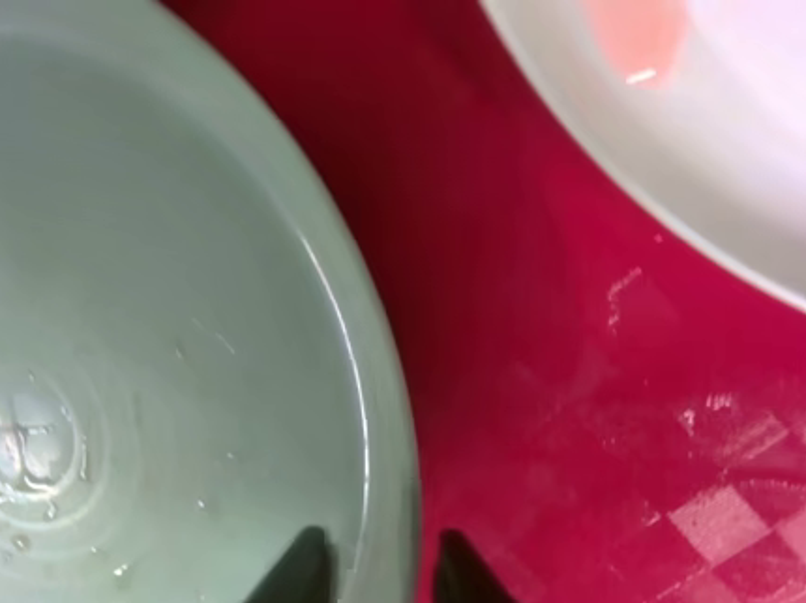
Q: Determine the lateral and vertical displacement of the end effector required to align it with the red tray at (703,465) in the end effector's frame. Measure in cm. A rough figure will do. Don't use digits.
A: Right by six centimetres / up by one centimetre.
